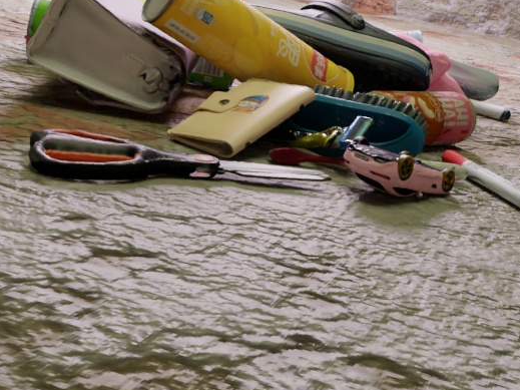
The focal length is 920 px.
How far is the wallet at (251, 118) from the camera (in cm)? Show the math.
Edge pixels: (168, 134), (315, 94)
True size across the line of sight ≈ 13.5 cm
Apparent size = √((315 − 168)² + (134 − 94)²) = 152 px
Depth = focal length × true size / apparent size = 920 × 13.5 / 152 = 81.7 cm
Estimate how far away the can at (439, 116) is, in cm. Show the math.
Edge pixels: (370, 93), (462, 93)
True size across the line of sight ≈ 9.4 cm
Apparent size = 462 − 370 = 92 px
Depth = focal length × true size / apparent size = 920 × 9.4 / 92 = 94.0 cm
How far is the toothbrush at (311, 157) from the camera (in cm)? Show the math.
Edge pixels: (269, 155), (466, 170)
True size across the line of sight ≈ 17.3 cm
Apparent size = √((466 − 269)² + (170 − 155)²) = 198 px
Depth = focal length × true size / apparent size = 920 × 17.3 / 198 = 80.4 cm
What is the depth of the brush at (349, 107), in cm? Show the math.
Edge pixels: (283, 122), (424, 145)
True size across the line of sight ≈ 13.2 cm
Apparent size = √((424 − 283)² + (145 − 122)²) = 143 px
Depth = focal length × true size / apparent size = 920 × 13.2 / 143 = 84.9 cm
